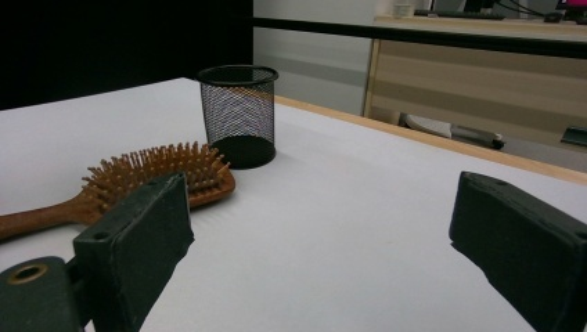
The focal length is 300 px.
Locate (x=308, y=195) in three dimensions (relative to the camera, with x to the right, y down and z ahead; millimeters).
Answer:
(15, 30, 298)

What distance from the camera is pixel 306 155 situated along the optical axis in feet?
1.232

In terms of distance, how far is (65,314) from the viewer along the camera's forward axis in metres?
0.049

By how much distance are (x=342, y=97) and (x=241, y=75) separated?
4.248 feet

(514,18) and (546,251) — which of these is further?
(514,18)

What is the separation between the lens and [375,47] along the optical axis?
141.6 cm

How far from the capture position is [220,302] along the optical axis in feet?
0.620

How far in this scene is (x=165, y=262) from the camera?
0.081 meters

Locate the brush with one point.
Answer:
(159, 172)

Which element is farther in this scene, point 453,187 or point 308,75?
point 308,75

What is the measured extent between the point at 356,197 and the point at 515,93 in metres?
1.223

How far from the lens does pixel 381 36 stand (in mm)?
1085

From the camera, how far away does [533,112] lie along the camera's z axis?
1155 millimetres

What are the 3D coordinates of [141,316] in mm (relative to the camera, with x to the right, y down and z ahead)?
(-35, 35, 70)

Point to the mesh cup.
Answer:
(238, 115)

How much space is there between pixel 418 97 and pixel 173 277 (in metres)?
1.421

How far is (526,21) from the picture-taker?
124.1cm

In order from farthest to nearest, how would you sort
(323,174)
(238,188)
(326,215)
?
(323,174) > (238,188) > (326,215)

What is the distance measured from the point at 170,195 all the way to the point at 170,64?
5.476 feet
